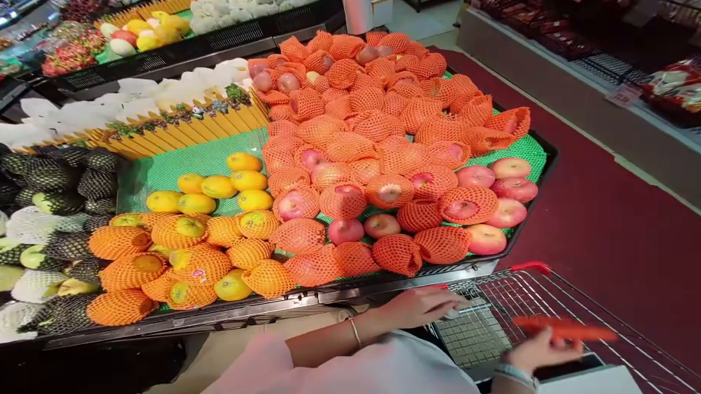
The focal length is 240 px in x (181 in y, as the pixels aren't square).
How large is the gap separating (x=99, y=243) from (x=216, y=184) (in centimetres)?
27.9

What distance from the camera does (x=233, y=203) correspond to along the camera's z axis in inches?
25.15

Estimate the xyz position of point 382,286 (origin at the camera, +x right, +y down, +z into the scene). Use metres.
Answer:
(0.091, 0.341, 0.662)

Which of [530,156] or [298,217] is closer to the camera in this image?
[298,217]

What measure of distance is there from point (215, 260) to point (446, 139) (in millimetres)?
618

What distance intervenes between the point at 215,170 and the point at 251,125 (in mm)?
218

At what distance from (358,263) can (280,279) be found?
16.1cm

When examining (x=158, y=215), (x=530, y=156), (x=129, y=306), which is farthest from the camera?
(x=530, y=156)

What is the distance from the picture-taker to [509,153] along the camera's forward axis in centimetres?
67.1

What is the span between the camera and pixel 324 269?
45.1 cm

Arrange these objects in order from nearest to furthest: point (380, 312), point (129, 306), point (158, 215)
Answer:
point (380, 312) → point (129, 306) → point (158, 215)

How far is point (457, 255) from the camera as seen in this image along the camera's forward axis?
0.44 meters

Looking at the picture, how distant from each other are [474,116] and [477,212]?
0.41 metres

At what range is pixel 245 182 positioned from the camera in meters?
0.58

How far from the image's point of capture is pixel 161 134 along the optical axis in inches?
27.62

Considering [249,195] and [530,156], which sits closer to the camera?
[249,195]

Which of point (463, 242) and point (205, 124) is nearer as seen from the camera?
point (463, 242)

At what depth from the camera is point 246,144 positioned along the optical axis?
759mm

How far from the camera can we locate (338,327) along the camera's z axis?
349 millimetres

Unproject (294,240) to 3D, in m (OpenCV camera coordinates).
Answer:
(-0.106, 0.111, 0.438)

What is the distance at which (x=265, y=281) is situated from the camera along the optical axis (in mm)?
438

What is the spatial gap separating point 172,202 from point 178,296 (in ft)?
0.98

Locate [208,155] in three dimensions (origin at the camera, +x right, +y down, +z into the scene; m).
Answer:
(-0.457, -0.172, 0.757)
